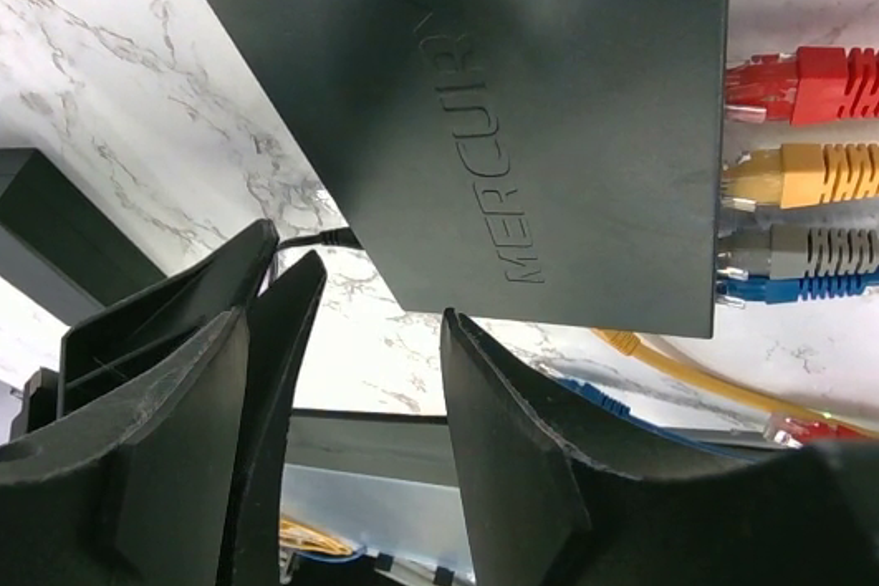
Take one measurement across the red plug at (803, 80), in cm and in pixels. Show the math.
True size ≈ 1.5 cm
Edge pixels: (803, 47), (803, 123)
Size in the image = 123 − 47 = 76 px
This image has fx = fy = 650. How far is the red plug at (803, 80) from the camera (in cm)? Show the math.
Distance from the camera = focal length × true size ÷ size in the image = 650 × 1.5 ÷ 76 = 12.8 cm
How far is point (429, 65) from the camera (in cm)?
13.7
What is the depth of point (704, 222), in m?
0.149
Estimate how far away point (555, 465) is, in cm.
6.8
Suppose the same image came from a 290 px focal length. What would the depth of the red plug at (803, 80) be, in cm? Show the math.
Distance from the camera = focal length × true size ÷ size in the image = 290 × 1.5 ÷ 76 = 5.7 cm
